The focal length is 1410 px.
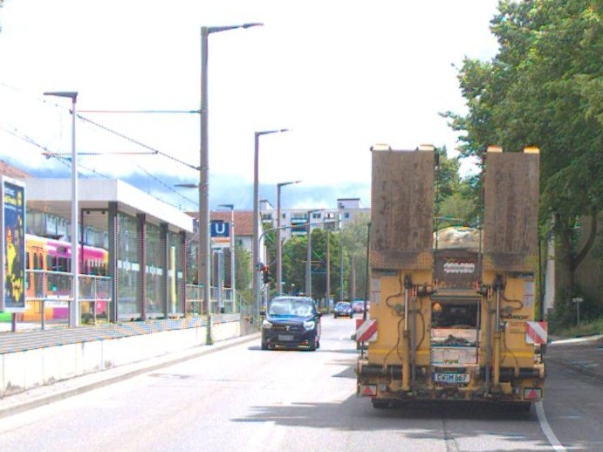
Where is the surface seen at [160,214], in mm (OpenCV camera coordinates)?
(-3327, -254, 34006)

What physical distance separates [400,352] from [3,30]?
116ft

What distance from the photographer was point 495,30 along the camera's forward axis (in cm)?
4705

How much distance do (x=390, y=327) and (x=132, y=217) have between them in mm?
14004

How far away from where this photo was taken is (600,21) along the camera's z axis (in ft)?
84.1

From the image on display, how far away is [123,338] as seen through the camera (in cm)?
2925

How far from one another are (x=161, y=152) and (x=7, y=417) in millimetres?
27667

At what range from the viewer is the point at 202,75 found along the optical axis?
147 ft

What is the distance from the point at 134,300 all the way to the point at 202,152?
1317cm

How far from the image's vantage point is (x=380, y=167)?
719 inches

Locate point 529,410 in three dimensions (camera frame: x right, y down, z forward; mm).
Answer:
(3287, 2549, 20126)

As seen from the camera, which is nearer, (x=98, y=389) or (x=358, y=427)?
(x=358, y=427)

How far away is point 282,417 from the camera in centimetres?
1851

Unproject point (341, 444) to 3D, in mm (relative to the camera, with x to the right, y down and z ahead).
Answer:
(435, 2246, 15160)

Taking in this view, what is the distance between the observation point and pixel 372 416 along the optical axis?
18722mm

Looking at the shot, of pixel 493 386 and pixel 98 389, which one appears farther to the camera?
pixel 98 389

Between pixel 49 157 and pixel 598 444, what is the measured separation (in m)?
31.9

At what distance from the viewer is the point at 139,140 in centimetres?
4495

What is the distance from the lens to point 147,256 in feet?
108

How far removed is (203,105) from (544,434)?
1162 inches
